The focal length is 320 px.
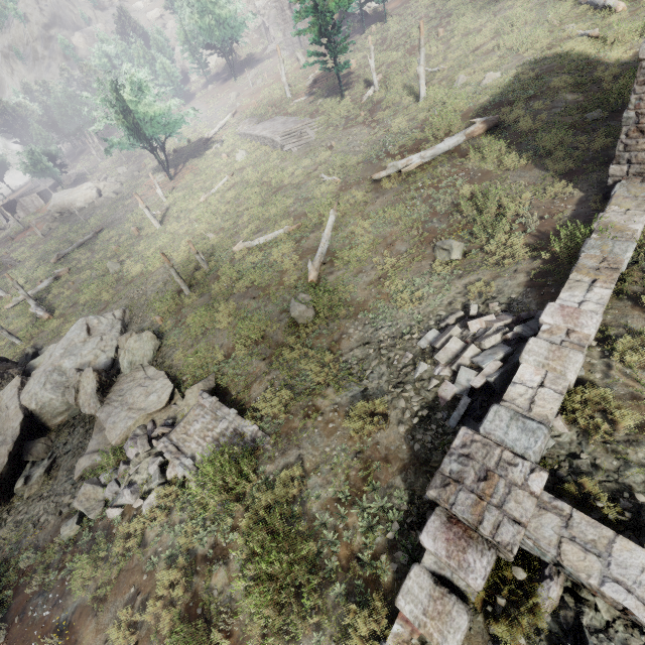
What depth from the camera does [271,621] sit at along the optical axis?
5602mm

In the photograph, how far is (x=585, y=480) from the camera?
4926 millimetres

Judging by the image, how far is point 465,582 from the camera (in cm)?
445

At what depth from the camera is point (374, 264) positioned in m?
11.8

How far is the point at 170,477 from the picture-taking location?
8875 millimetres

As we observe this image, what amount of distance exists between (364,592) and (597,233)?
29.8ft

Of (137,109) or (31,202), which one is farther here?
(31,202)

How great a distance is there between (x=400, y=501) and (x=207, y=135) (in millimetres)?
45066

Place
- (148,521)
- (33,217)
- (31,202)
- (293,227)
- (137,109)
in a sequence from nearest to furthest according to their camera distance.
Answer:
(148,521) < (293,227) < (137,109) < (33,217) < (31,202)

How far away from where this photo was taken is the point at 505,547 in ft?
14.1

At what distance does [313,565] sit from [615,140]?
15092mm

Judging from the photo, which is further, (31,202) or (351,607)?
(31,202)

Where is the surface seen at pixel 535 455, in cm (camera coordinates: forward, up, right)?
(489, -201, 323)

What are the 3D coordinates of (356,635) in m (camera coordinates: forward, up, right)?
(4.94, -4.79, 0.52)

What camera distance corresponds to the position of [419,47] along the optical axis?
18.3 m

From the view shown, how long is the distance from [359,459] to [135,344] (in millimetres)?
11068

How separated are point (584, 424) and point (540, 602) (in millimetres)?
2797

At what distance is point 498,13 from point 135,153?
51.9 meters

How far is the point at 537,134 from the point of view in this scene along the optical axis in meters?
11.8

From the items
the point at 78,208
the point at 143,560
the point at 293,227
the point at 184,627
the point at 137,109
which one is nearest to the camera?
the point at 184,627

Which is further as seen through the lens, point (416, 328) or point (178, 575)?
point (416, 328)

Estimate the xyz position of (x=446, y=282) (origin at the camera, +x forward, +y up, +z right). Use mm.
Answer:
(9914, 1224, 3826)

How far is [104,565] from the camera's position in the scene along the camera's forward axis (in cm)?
792
